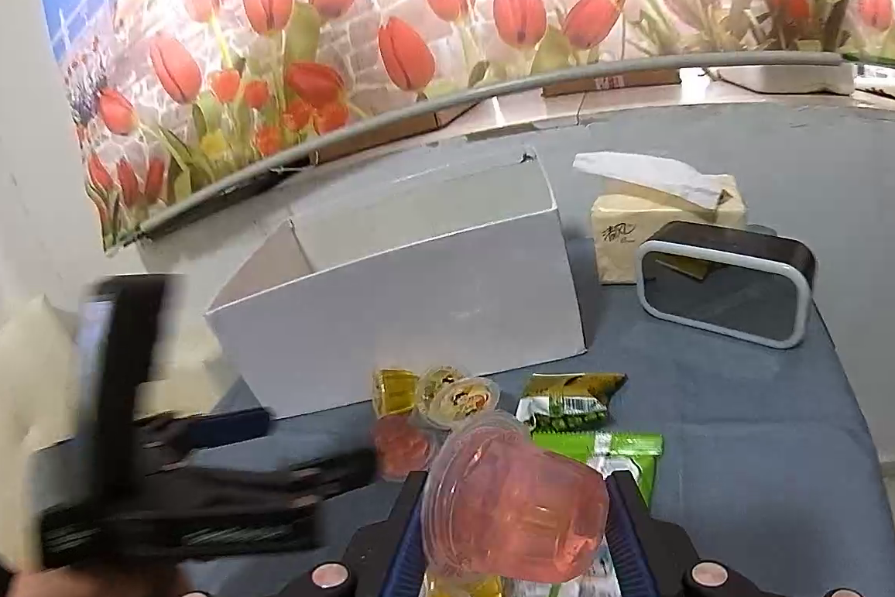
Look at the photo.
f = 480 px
[request] Which is further off, the bench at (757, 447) or the pink jelly cup?
[reply] the bench
[request] How distant is the bench from the white box at (401, 292)? (Unit: inches) Roughly is fine.
[reply] 10 in
[request] Wider than 0.73 in? I mean the pink jelly cup. Yes or no?
[reply] yes
